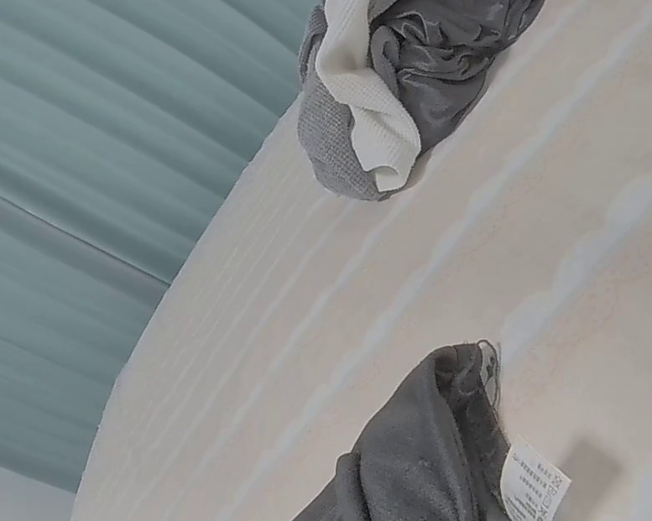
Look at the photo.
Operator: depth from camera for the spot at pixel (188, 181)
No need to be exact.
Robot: 163 cm
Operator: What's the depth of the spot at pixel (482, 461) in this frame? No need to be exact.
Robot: 12 cm
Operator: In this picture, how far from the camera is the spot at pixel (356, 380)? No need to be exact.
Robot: 22 cm
